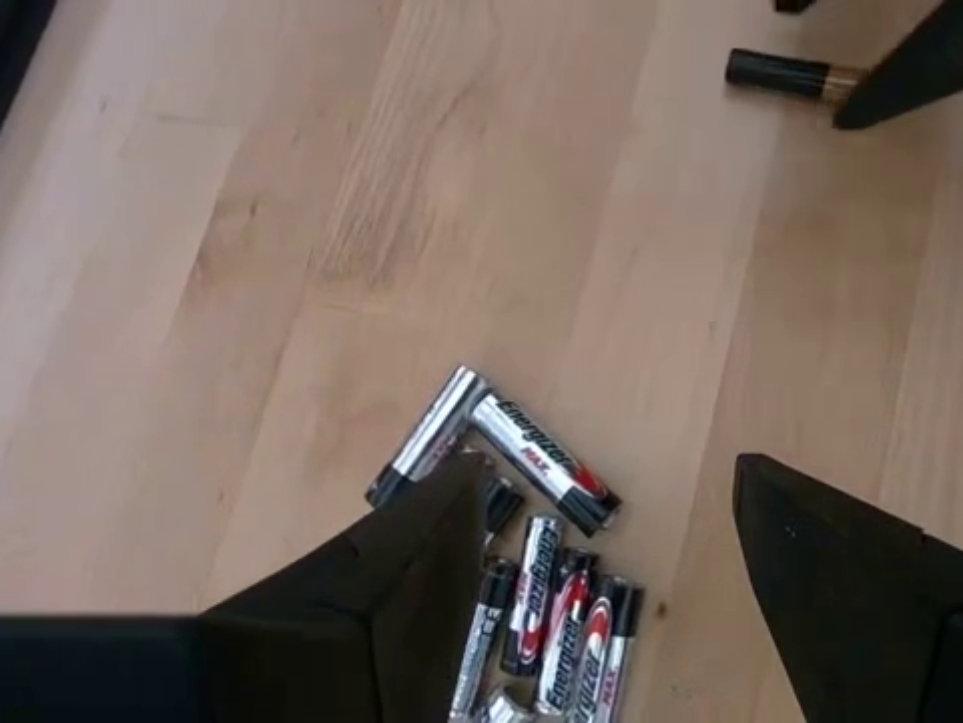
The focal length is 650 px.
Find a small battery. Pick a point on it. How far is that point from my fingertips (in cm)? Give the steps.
Where the fingertips would meet: pixel (625, 482), depth ≈ 11.0 cm
Small battery: pixel (526, 625), depth ≈ 18.1 cm
Ahead = object depth - fingertip depth = 18.1 - 11.0 = 7.1 cm
Right of the fingertips ≈ -2.1 cm
Down from the fingertips ≈ 5.3 cm
Straight-line distance = √(ahead² + right² + down²) = √(7.1² + (-2.1)² + 5.3²) = 9.1 cm
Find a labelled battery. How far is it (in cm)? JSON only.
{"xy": [436, 432], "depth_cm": 19.5}
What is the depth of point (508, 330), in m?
0.209
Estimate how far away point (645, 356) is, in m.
0.199
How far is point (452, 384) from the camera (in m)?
0.196
